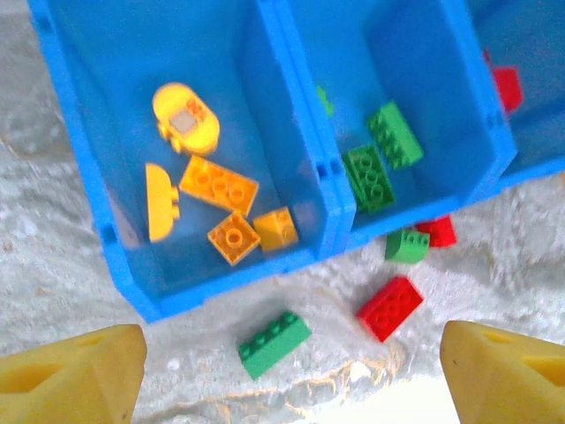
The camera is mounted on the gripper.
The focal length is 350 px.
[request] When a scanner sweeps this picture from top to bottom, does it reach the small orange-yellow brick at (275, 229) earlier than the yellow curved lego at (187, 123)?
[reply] no
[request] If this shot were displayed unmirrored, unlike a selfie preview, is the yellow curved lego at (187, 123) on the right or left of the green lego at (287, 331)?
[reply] left
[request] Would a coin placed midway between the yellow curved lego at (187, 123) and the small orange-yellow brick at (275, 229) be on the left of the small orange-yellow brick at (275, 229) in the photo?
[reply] yes
